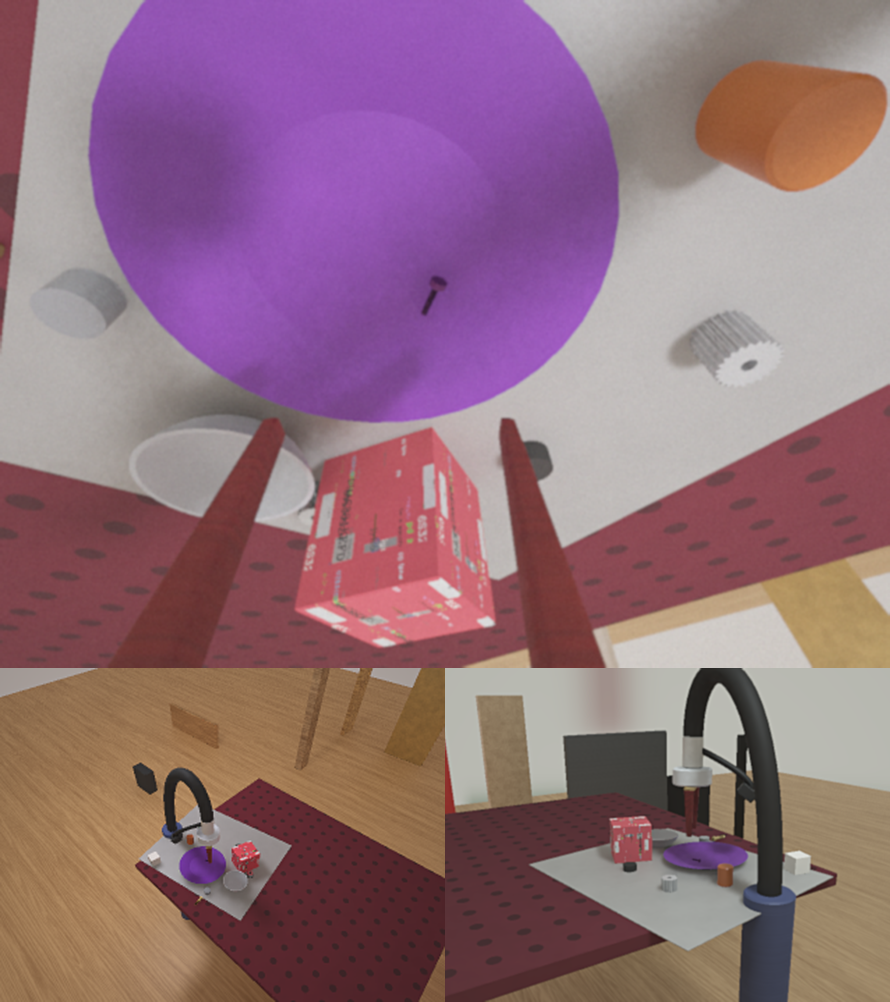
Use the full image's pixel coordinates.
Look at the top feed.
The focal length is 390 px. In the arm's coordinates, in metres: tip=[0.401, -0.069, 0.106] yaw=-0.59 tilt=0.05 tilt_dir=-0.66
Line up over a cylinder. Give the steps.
Cylinder: at (792, 121)
Going straight down, the gripper lands at: (397, 317)
Error right in the image: about 0.109 m
Error up in the image: about 0.086 m
Image right, in the arm's axes = (cos(yaw), sin(yaw)) = (cos(-0.59), sin(-0.59)) = (0.831, -0.556)
Image up, in the arm's axes = (-sin(yaw), cos(yaw)) = (0.556, 0.831)
Move = error right * image right + error up * image up = 0.109 * (0.831, -0.556) + 0.086 * (0.556, 0.831) = (0.138, 0.011) m
New position = tip + move = (0.401, -0.069) + (0.138, 0.011) = (0.539, -0.058) m
Length of the move = sqrt(0.138^2 + 0.011^2) = 0.138 m
Lined up before the move (within 0.02 m)? 0.138 >= 0.02, so no
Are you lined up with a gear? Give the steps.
Gear: at (734, 348)
Going straight down, the gripper lands at: (397, 317)
Error right in the image: about 0.153 m
Error up in the image: about -0.009 m
Image right, in the arm's axes = (cos(yaw), sin(yaw)) = (cos(-0.59), sin(-0.59)) = (0.831, -0.556)
Image up, in the arm's axes = (-sin(yaw), cos(yaw)) = (0.556, 0.831)
Move = error right * image right + error up * image up = 0.153 * (0.831, -0.556) + (-0.009) * (0.556, 0.831) = (0.122, -0.093) m
New position = tip + move = (0.401, -0.069) + (0.122, -0.093) = (0.523, -0.162) m
Length of the move = sqrt(0.122^2 + (-0.093)^2) = 0.153 m
Lined up (within 0.02 m)? 0.153 >= 0.02, so no
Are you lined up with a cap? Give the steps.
Cap: at (79, 304)
Going straight down, the gripper lands at: (397, 317)
Error right in the image: about -0.120 m
Error up in the image: about 0.019 m
Image right, in the arm's axes = (cos(yaw), sin(yaw)) = (cos(-0.59), sin(-0.59)) = (0.831, -0.556)
Image up, in the arm's axes = (-sin(yaw), cos(yaw)) = (0.556, 0.831)
Move = error right * image right + error up * image up = -0.120 * (0.831, -0.556) + 0.019 * (0.556, 0.831) = (-0.089, 0.083) m
New position = tip + move = (0.401, -0.069) + (-0.089, 0.083) = (0.312, 0.014) m
Length of the move = sqrt((-0.089)^2 + 0.083^2) = 0.122 m
Lined up (within 0.02 m)? 0.122 >= 0.02, so no
